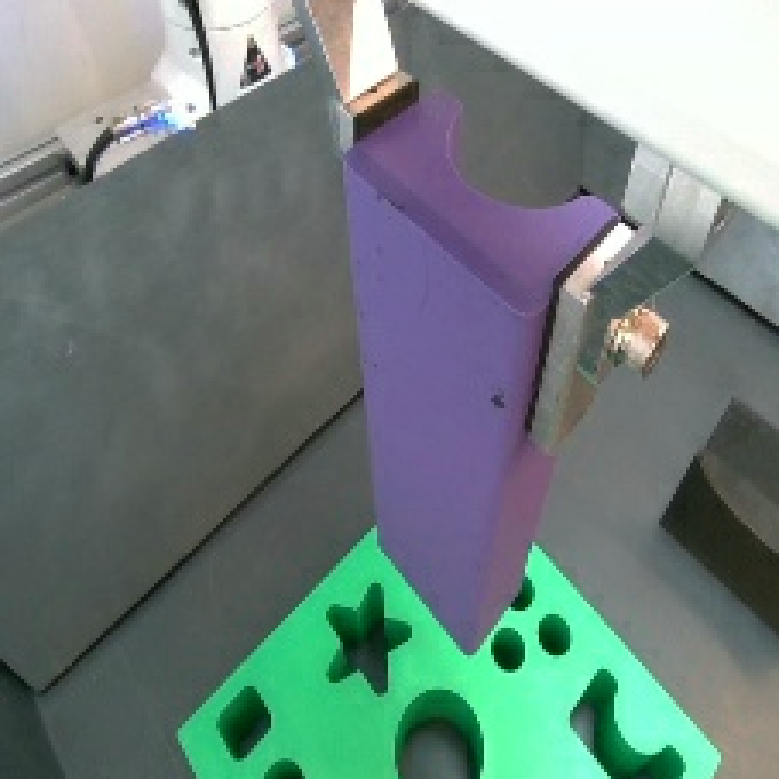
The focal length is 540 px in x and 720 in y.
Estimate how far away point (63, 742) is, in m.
0.35
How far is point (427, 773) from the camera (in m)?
0.34
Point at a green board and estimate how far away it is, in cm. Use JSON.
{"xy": [574, 753], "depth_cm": 30.3}
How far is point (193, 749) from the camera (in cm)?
30.1
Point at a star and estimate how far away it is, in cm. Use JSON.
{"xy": [368, 636], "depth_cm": 37.1}
